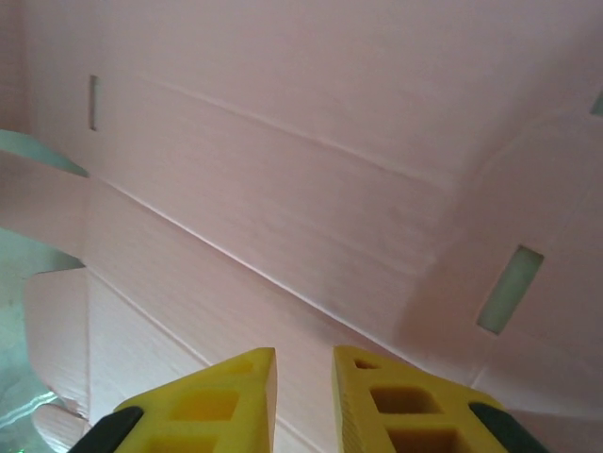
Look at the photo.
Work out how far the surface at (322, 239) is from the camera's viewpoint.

96 millimetres

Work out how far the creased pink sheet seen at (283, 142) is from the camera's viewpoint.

96 millimetres

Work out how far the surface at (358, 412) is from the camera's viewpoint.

61 millimetres

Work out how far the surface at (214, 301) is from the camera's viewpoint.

124 millimetres

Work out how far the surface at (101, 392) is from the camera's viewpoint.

185 millimetres

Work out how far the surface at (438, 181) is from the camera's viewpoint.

77 millimetres

